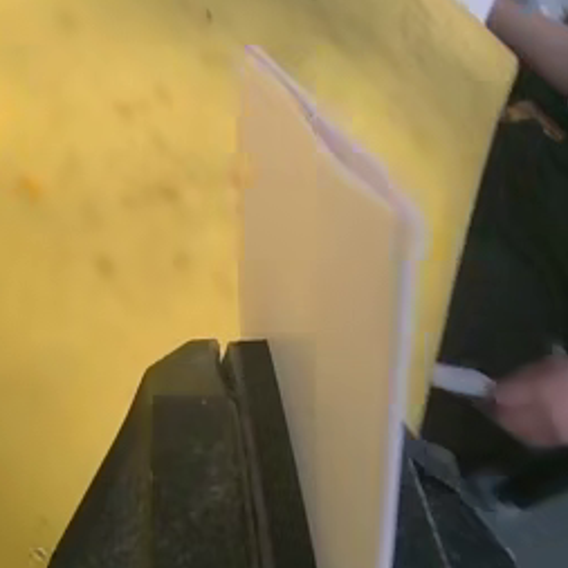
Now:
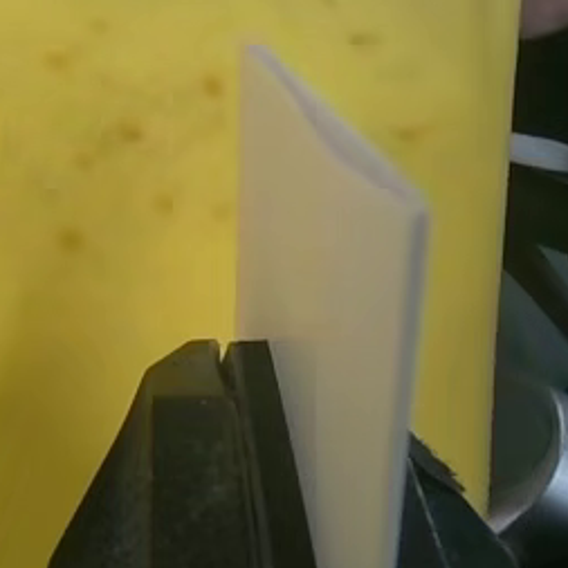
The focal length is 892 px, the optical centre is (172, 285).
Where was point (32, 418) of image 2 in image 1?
[48, 405]
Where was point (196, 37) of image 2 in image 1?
[233, 134]
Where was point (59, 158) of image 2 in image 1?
[110, 192]
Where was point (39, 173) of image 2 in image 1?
[91, 199]
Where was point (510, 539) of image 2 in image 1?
out of view
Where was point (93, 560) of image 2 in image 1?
on the gripper
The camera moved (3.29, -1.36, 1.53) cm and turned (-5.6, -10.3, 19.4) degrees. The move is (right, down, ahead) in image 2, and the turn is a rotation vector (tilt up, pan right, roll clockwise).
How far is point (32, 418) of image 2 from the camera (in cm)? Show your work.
Same point in image 1: (48, 405)
Lens distortion: small
Without the rotation = (48, 405) rotated by (5.6, 10.3, -19.4) degrees = (238, 325)
Disparity in x = 238 − 32 = 206 px
Pixels from centre = 238 − 172 = 66 px
Depth = (focal length × move right − pixels from centre × move ahead) ÷ disparity = (892 × 3.29 − 66 × 1.53) ÷ 206 = (2934.68 − 100.98) ÷ 206 = 2833.7 ÷ 206 = 13.8 cm
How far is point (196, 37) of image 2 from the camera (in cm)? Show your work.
Same point in image 1: (233, 134)
Lens distortion: small
Without the rotation = (233, 134) rotated by (5.6, 10.3, -19.4) degrees = (326, -1)
Disparity in x = 326 − 196 = 130 px
Pixels from centre = 326 − 172 = 154 px
Depth = (focal length × move right − pixels from centre × move ahead) ÷ disparity = (892 × 3.29 − 154 × 1.53) ÷ 130 = (2934.68 − 235.62) ÷ 130 = 2699.06 ÷ 130 = 20.8 cm
